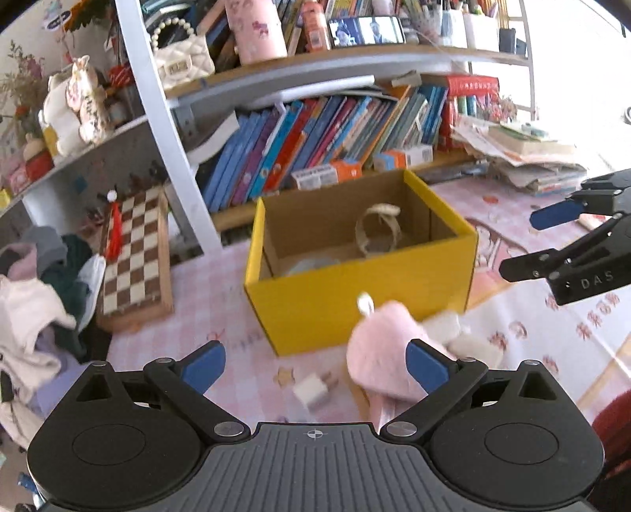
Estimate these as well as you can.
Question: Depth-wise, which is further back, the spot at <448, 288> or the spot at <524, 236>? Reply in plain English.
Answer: The spot at <524, 236> is farther.

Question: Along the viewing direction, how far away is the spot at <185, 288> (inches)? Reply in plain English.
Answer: 19.3 inches or so.

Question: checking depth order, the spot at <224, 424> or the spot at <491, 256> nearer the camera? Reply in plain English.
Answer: The spot at <224, 424>, it seems.

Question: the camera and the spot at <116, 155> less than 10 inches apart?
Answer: no

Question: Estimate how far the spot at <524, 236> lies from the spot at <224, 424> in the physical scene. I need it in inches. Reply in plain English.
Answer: Around 21.2 inches, point to point.

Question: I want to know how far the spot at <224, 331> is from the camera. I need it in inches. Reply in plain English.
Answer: The depth is 15.4 inches.

